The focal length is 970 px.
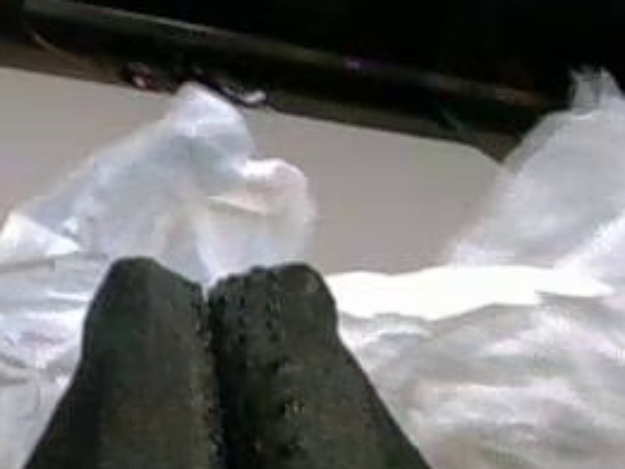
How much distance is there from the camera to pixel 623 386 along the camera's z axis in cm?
12.8

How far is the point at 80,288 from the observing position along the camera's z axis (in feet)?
0.413

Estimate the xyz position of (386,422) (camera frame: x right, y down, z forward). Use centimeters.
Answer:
(0.5, 1.4, 7.5)

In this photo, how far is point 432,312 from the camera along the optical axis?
0.124m

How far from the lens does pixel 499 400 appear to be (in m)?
0.125

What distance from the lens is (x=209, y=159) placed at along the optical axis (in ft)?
0.434

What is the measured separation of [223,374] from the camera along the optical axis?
0.079 metres

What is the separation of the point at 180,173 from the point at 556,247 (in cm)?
5.3

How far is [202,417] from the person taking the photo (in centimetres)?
7.1

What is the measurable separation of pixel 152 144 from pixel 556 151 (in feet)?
0.199

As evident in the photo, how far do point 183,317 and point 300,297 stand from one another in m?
0.011

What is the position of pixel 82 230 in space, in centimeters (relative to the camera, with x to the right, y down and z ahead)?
(-3.2, -0.1, 13.1)

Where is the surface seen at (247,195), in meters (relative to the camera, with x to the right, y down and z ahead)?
(-0.009, -0.005, 0.130)

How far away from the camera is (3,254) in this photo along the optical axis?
132 millimetres

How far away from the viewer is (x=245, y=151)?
13.3 centimetres
